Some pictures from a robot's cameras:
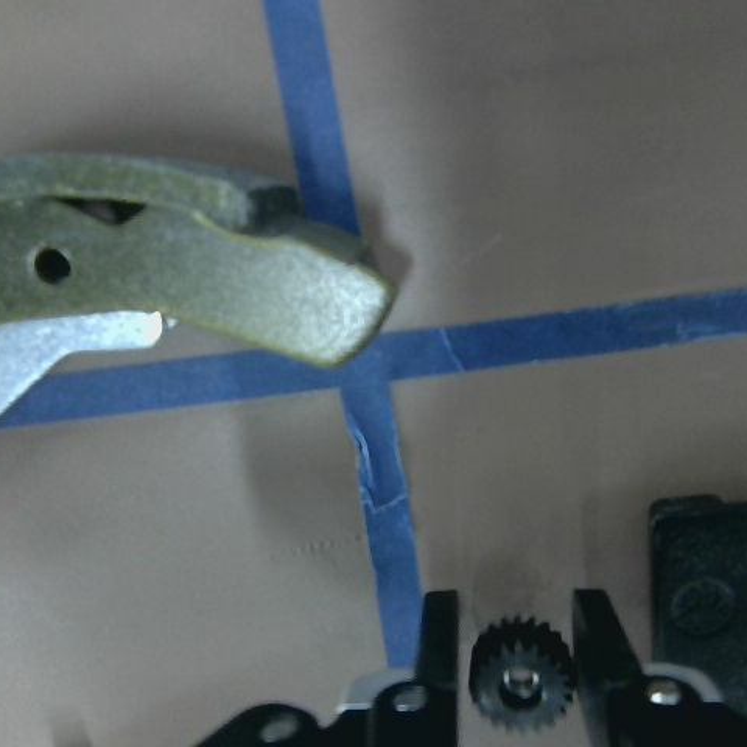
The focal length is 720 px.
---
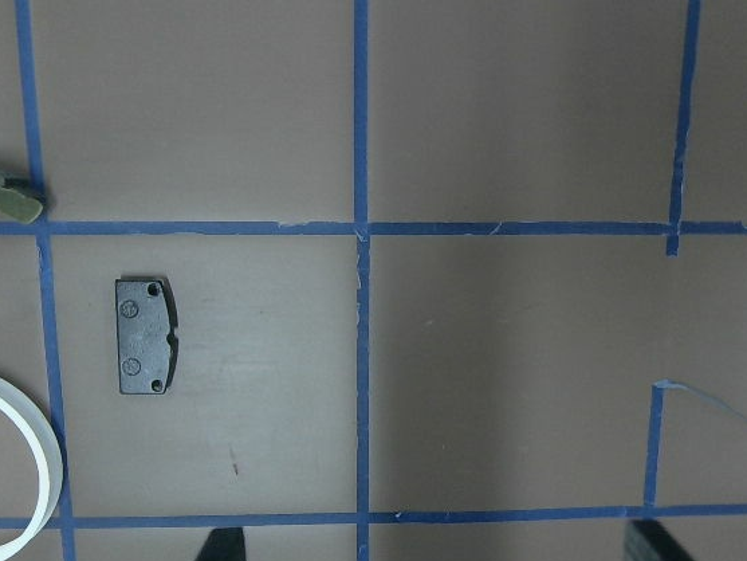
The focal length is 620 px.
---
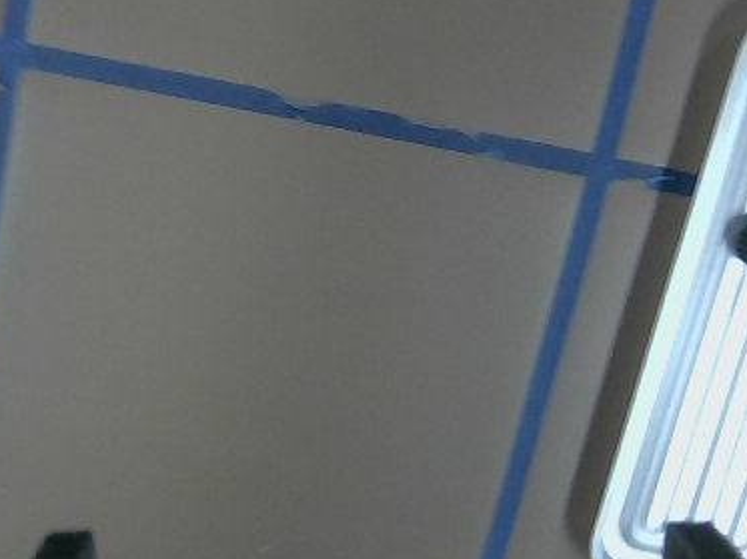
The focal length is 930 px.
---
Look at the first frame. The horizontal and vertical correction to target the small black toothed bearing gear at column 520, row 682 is 0.000 m to the right and 0.005 m down.
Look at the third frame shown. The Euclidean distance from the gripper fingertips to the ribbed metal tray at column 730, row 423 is 0.289 m.
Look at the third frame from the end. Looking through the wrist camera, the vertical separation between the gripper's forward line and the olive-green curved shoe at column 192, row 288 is 0.076 m up.
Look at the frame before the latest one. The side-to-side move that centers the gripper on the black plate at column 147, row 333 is 0.194 m to the left.
